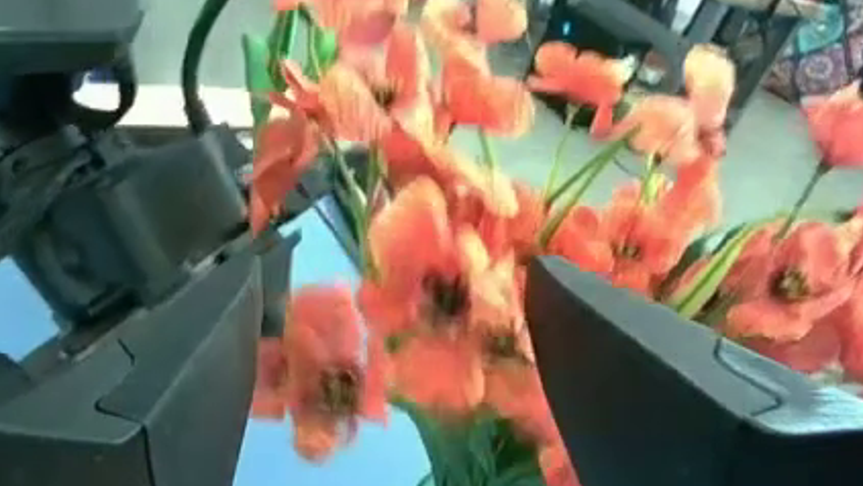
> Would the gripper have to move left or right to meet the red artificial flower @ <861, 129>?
Right.
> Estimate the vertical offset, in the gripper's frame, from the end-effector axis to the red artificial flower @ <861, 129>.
1.1 cm up.
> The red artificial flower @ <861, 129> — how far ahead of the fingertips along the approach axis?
About 5.5 cm.
